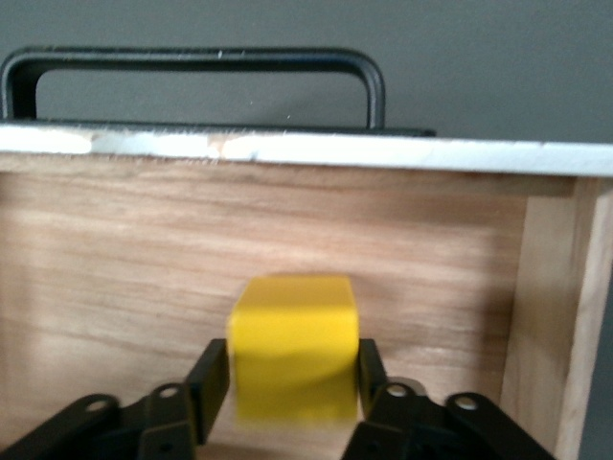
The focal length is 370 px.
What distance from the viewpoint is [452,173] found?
13.7 centimetres

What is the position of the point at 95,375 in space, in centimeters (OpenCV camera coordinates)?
(-12.4, 8.3, 21.2)

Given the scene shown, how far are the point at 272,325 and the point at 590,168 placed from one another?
116 mm

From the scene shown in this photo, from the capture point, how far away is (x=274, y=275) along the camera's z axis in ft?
0.634

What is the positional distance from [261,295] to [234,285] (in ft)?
0.122

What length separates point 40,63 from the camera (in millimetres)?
154

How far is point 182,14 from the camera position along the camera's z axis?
0.914 ft

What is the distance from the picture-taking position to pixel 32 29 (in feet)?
0.958

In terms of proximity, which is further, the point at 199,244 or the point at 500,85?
the point at 500,85

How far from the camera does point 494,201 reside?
0.175m

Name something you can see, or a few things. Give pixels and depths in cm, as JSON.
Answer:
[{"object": "block", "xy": [292, 345], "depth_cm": 14.4}]

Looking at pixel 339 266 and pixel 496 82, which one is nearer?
pixel 339 266

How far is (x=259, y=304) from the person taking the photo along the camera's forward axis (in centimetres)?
15.3

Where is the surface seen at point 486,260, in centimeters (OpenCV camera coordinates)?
(8.7, 1.4, 18.1)

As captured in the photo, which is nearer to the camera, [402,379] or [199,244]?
[402,379]

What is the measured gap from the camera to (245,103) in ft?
0.947

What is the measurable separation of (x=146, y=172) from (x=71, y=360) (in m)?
0.128

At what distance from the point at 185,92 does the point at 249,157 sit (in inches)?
8.29
